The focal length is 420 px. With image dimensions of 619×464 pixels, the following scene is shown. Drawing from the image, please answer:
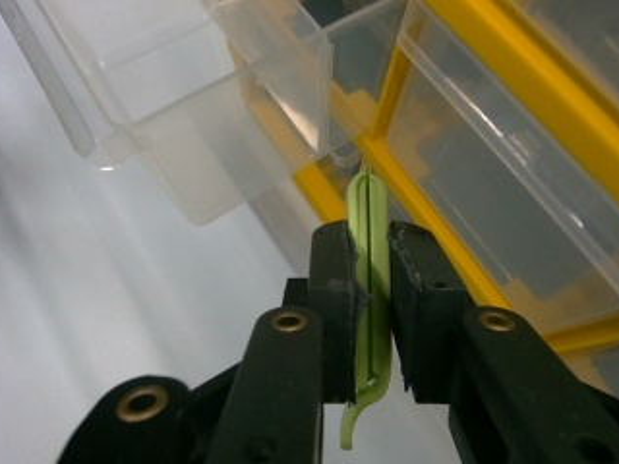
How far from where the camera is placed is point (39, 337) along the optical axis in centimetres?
28.2

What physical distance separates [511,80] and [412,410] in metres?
0.224

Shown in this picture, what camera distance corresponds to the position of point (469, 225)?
17.6 centimetres

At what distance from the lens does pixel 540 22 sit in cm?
10.4

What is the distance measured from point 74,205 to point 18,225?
39mm

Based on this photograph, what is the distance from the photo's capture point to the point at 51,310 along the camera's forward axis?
0.289m

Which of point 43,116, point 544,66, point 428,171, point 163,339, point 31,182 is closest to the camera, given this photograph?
point 544,66

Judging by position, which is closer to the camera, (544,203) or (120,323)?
(544,203)

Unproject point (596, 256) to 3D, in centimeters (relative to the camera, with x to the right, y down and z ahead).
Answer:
(8.0, 0.7, 11.2)

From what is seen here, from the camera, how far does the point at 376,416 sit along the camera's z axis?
0.267 metres

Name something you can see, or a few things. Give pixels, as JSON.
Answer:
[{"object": "thin green plastic strip", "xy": [366, 200]}, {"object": "clear drawer", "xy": [186, 107]}]

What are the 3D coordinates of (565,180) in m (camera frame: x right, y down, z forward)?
(0.072, -0.014, 0.113)

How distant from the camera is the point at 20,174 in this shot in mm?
326

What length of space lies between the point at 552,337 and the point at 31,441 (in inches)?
11.47

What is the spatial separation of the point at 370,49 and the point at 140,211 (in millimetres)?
232

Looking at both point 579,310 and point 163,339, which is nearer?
point 579,310

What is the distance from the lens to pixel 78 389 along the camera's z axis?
270 millimetres

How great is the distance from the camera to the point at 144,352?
0.919ft
